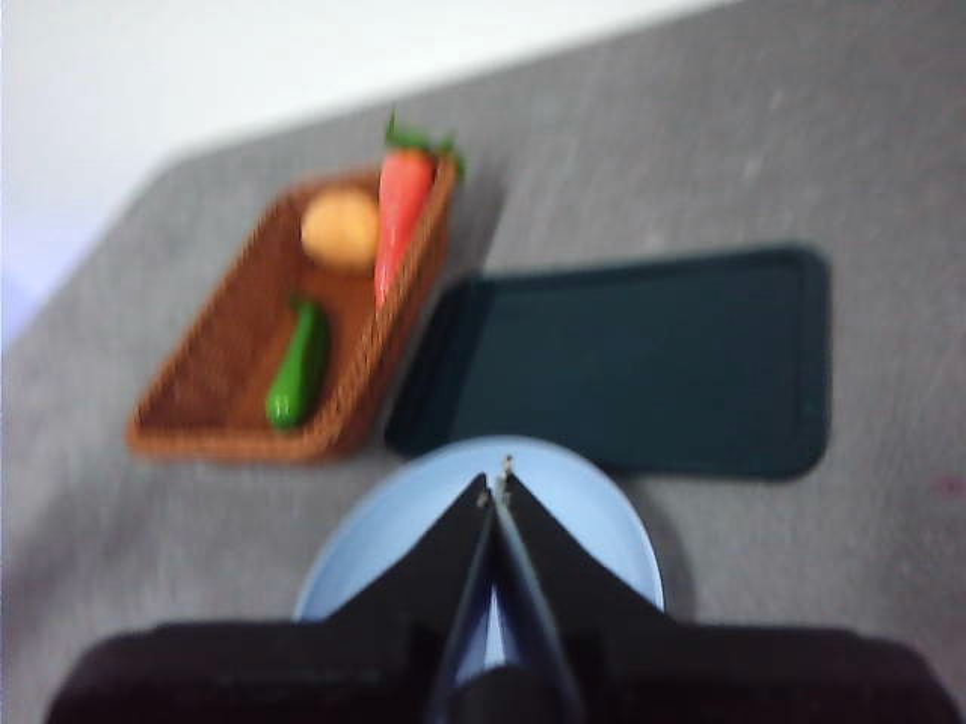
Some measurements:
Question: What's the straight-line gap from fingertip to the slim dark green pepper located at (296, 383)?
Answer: 378 mm, roughly.

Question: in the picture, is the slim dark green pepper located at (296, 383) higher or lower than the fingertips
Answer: The slim dark green pepper located at (296, 383) is higher in the picture.

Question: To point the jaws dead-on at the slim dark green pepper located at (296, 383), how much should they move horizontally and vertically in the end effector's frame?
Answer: It's 140 mm left and 119 mm down.

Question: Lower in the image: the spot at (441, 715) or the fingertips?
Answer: The spot at (441, 715) is lower in the image.

